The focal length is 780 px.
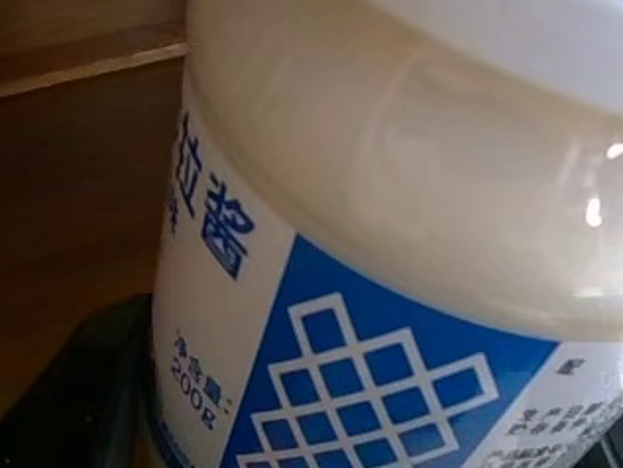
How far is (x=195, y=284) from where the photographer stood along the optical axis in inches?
2.76

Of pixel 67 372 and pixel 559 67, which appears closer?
pixel 559 67

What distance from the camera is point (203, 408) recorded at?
0.252 feet

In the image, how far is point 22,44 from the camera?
0.673 feet

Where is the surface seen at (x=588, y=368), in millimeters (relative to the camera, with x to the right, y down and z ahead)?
(22, 11, 61)

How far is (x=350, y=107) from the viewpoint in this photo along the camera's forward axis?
2.18 inches

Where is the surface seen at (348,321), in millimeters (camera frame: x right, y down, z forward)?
(3, 7, 61)

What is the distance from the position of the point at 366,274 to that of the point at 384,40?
1.7cm

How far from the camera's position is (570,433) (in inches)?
2.69

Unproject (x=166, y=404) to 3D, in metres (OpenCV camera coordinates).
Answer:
(-0.016, 0.019, 0.084)

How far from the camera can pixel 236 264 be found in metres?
0.064

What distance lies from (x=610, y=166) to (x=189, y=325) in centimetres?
4.0

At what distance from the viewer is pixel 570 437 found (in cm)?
6.9

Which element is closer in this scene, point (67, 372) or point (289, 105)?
point (289, 105)

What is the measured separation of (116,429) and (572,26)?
0.058 meters

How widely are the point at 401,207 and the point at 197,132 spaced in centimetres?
1.9

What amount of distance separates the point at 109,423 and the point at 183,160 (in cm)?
2.9

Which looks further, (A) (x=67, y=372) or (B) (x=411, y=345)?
(A) (x=67, y=372)

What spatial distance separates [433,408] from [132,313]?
0.137 feet

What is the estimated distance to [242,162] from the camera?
0.059 metres

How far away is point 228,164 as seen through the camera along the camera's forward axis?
61 mm
